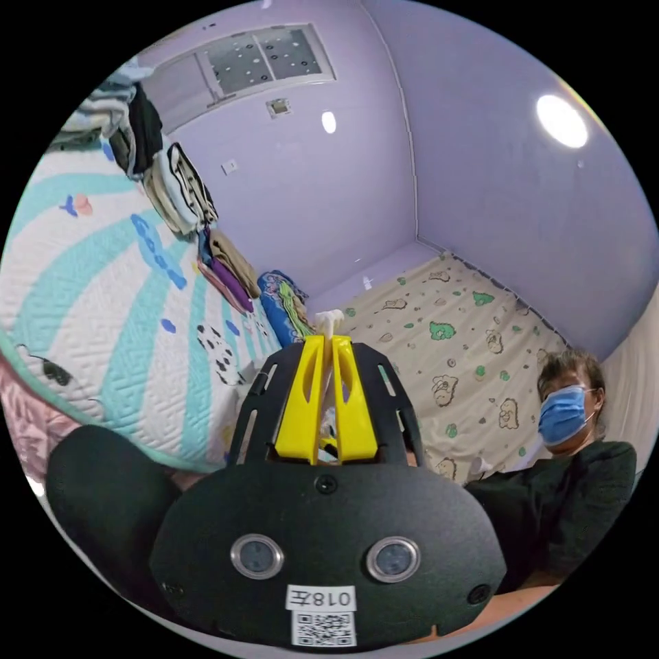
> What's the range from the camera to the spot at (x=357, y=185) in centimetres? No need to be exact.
About 188 centimetres.
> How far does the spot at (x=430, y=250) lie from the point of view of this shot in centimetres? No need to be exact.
About 262 centimetres.
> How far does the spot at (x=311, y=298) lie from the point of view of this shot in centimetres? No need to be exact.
About 271 centimetres.
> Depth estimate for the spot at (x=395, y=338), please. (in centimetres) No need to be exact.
About 184 centimetres.
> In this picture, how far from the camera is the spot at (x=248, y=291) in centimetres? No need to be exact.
About 99 centimetres.
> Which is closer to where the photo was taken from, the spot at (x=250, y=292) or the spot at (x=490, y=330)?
The spot at (x=250, y=292).
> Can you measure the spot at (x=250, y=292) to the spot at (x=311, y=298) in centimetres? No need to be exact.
About 174 centimetres.
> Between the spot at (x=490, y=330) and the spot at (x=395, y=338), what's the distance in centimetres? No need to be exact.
About 105 centimetres.
